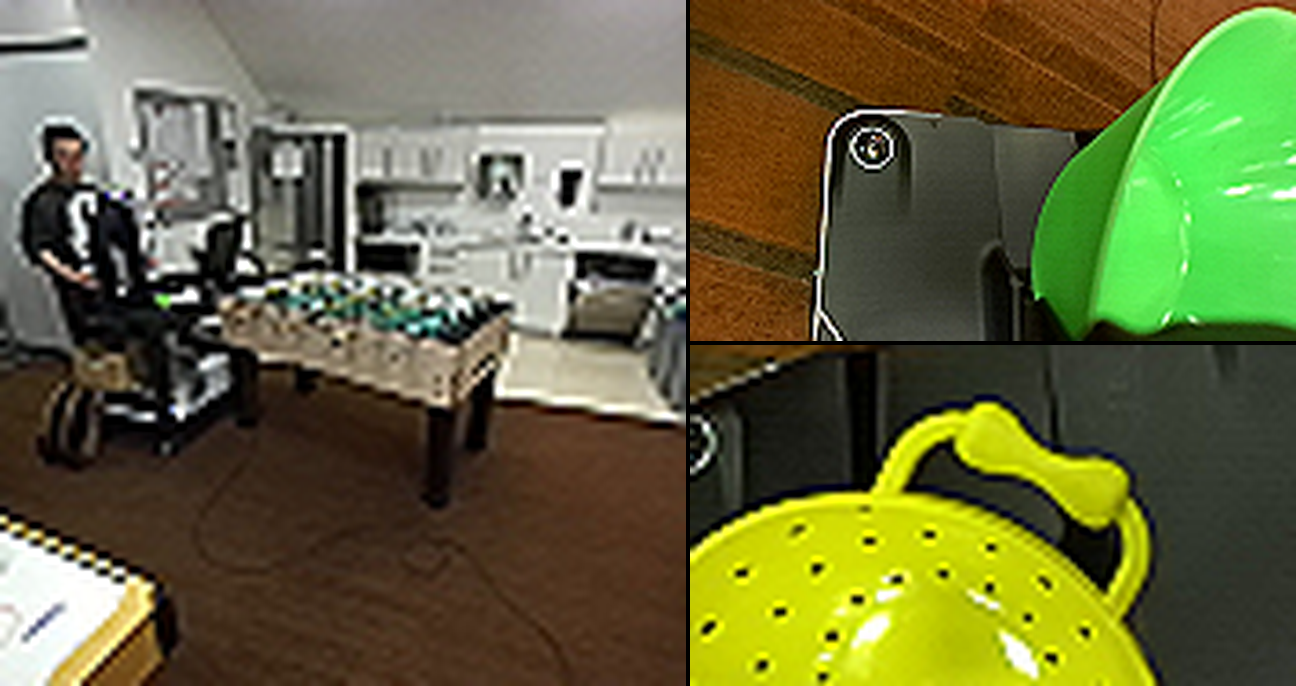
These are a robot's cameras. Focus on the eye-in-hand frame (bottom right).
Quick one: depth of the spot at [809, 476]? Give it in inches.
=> 22.2 inches from the camera.
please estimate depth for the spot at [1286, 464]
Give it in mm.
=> Approximately 372 millimeters.
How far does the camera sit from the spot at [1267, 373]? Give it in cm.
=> The spot at [1267, 373] sits about 38.3 centimeters away.
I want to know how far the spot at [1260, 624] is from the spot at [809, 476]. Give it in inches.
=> That's roughly 16.1 inches.
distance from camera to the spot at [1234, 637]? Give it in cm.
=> Around 36.7 centimeters.
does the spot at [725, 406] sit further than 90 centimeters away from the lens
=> No.
